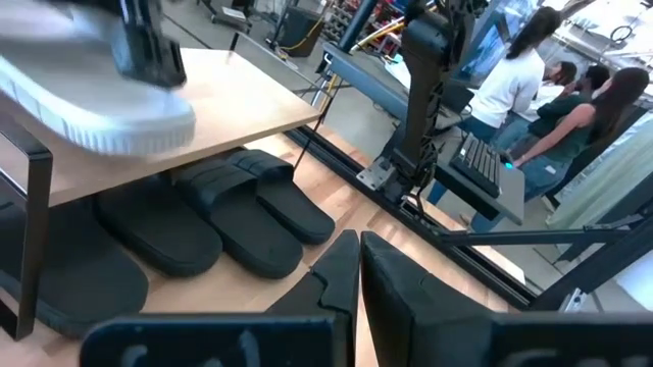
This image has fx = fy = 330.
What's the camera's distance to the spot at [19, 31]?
23.9 cm.

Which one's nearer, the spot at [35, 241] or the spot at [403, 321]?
The spot at [403, 321].

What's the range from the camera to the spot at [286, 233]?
46.0 cm.

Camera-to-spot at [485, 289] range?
64.7 cm.

